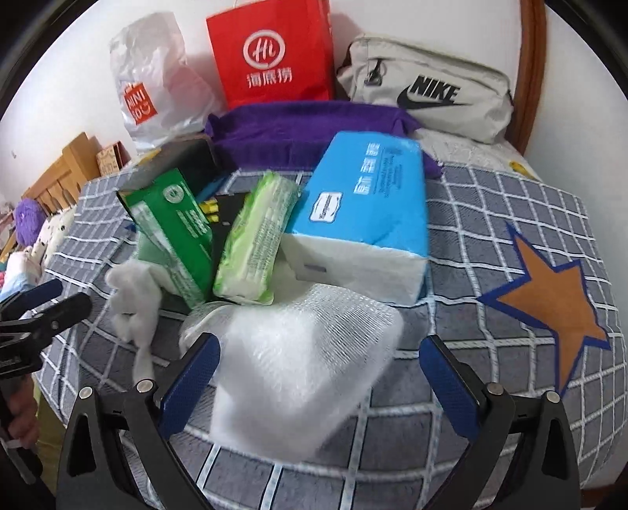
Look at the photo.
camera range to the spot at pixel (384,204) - 141 mm
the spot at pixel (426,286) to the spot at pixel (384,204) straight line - 69 mm
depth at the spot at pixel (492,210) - 215 mm
